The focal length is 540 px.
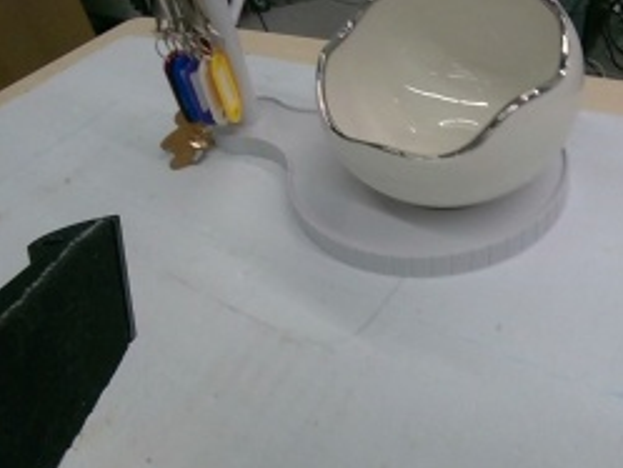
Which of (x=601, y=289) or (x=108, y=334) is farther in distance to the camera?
(x=601, y=289)

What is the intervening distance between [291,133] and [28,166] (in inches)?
8.92

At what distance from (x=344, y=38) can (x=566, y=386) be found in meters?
0.210

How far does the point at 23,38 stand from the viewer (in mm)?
1721

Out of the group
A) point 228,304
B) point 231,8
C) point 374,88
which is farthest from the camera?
point 231,8

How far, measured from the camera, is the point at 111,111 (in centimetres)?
48.9

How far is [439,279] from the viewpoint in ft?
0.917

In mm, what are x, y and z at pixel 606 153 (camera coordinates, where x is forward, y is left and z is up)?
(322, -179, 49)

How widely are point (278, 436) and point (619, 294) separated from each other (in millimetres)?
170

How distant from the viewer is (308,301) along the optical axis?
286 mm

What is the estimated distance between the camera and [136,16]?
2121mm

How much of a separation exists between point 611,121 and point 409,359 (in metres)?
0.220

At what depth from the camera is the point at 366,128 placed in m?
0.311

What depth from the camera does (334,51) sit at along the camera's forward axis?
11.65 inches

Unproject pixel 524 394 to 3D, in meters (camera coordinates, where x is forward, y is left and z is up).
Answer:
(0.227, -0.089, -0.067)

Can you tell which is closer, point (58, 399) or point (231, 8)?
point (58, 399)

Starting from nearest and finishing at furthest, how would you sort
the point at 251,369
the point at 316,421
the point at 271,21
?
1. the point at 316,421
2. the point at 251,369
3. the point at 271,21

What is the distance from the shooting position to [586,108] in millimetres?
369

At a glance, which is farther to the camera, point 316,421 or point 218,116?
point 218,116

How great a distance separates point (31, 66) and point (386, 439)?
1.918 m

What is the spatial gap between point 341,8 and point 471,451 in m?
2.270

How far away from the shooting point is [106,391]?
0.882 feet

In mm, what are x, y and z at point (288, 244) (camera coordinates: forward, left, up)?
(320, 13, -6)
